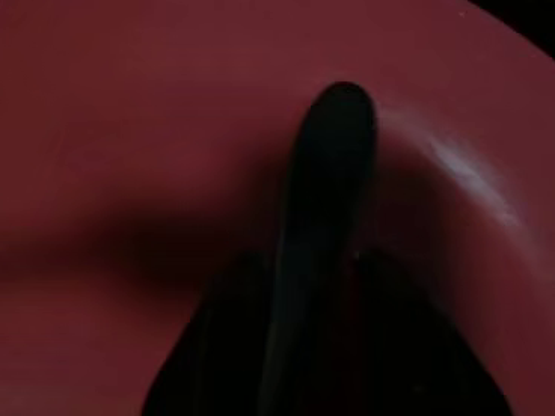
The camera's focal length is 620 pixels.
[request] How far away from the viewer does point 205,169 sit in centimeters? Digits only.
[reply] 11.6
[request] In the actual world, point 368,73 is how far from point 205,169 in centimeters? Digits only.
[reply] 4.0
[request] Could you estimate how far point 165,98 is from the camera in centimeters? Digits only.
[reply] 12.3
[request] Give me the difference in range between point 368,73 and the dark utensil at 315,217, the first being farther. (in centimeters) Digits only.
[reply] 2.1
